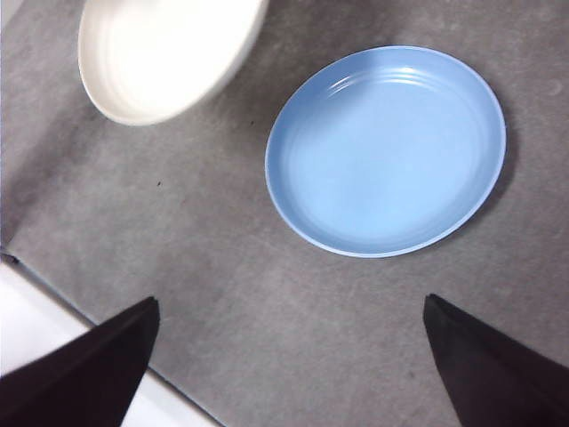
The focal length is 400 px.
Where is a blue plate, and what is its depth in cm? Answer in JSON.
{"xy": [386, 150], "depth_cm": 35.8}
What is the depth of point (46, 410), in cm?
7.5
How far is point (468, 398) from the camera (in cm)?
9.8
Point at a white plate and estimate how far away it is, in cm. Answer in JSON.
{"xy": [160, 53], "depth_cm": 35.3}
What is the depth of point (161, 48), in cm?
35.4
